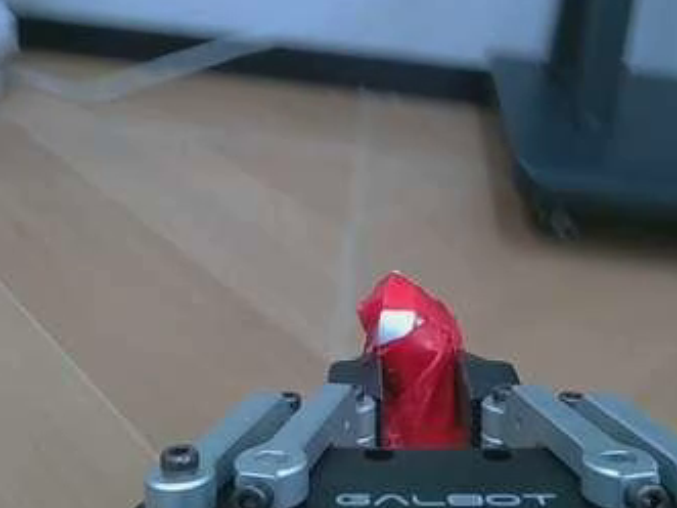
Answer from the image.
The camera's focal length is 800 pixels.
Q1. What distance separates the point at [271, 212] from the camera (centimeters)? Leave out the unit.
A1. 76.4

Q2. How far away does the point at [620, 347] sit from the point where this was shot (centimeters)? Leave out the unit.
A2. 61.3

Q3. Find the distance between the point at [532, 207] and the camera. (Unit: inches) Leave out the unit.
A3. 32.2

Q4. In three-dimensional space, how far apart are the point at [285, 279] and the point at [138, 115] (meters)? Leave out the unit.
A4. 0.396

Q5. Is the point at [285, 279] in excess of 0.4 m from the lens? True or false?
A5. true

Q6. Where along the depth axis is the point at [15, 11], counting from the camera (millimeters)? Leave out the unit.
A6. 1093

